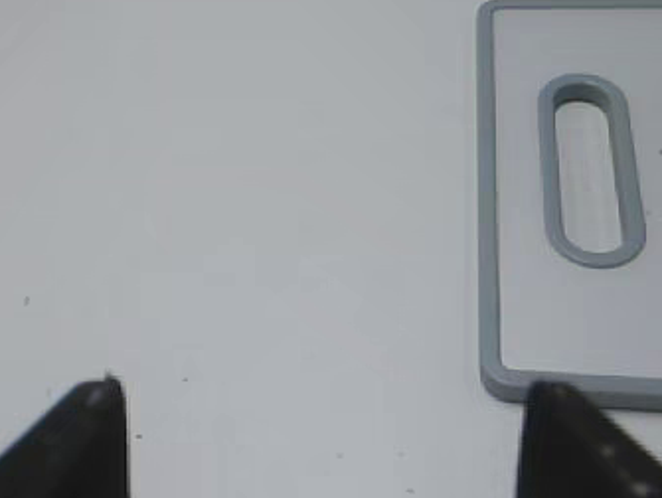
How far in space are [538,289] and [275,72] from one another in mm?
183

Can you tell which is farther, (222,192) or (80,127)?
(80,127)

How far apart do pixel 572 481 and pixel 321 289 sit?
29.8 cm

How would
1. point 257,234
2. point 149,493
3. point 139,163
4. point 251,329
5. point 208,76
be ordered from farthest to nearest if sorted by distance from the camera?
point 208,76 > point 139,163 > point 257,234 > point 251,329 > point 149,493

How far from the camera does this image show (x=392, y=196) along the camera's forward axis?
17.19 inches

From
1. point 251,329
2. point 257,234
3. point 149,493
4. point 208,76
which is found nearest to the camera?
point 149,493

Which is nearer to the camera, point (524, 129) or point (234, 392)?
point (234, 392)

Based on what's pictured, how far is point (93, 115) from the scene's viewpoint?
48.5 cm

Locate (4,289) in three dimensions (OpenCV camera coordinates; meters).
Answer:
(-0.143, 0.018, 0.424)

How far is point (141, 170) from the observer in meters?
0.460

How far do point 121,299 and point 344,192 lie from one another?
110 millimetres

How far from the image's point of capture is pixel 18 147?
476mm

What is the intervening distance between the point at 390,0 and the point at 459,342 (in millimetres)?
216

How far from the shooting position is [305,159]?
45.5 centimetres

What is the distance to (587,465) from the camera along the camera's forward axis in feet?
0.356

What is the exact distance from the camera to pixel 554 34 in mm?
487

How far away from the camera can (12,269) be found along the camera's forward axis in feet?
1.411

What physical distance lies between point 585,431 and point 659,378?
0.906 feet

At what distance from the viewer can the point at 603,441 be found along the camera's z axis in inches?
4.19

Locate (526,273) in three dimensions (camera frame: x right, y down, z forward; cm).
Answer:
(8.0, 1.0, 40.2)

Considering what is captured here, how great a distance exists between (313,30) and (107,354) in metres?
0.211

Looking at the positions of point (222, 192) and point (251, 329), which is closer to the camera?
point (251, 329)

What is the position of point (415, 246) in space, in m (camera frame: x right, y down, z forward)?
(0.037, -0.001, 0.420)
